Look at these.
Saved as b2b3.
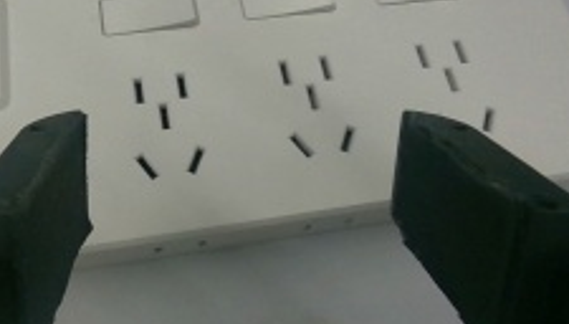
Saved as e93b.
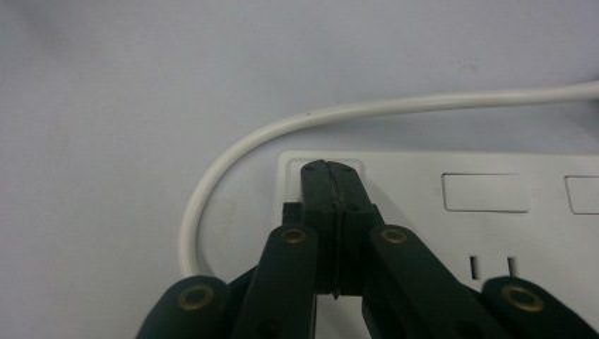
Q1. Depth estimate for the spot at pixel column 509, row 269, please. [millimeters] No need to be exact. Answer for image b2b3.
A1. 78

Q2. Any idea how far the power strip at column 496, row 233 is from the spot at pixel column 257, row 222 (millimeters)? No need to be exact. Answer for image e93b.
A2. 93

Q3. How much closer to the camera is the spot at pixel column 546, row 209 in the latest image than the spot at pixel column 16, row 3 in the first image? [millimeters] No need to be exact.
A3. 47

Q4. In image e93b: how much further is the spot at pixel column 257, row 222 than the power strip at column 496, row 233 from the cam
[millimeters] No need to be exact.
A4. 29

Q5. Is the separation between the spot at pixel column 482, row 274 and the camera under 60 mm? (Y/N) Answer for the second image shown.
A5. N

